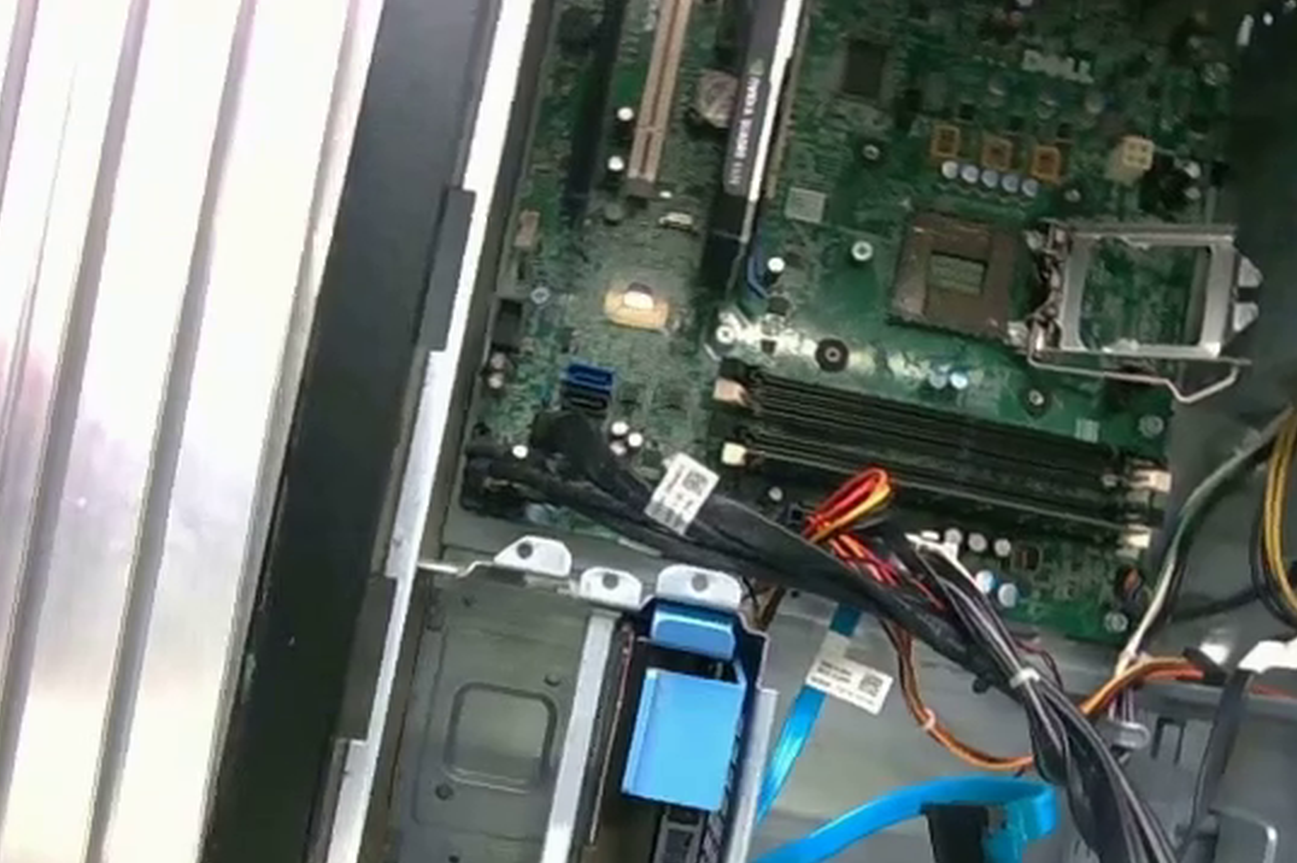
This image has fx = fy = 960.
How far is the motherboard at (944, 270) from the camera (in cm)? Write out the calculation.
Physical size ≈ 24.8 cm
Edges: (524, 179), (1233, 334)
Size in pixels = √((1233 − 524)² + (334 − 179)²) = 726 px
Depth = focal length × physical size ÷ size in pixels = 960 × 24.8 ÷ 726 = 32.8 cm
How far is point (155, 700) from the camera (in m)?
0.35
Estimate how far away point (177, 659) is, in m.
0.35
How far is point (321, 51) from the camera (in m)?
0.36
